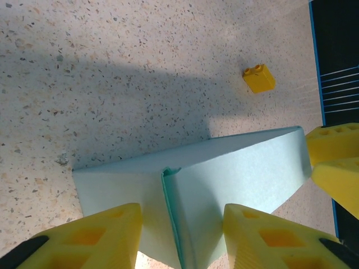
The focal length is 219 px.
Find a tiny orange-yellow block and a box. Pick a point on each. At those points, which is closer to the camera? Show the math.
Tiny orange-yellow block: pixel (259, 77), depth ~ 30.9 cm
Box: pixel (236, 169), depth ~ 10.9 cm
Comparison: 10.9 < 30.9
Answer: box
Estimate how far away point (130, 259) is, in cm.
7.8
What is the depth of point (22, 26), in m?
0.14
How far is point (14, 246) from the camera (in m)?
0.13
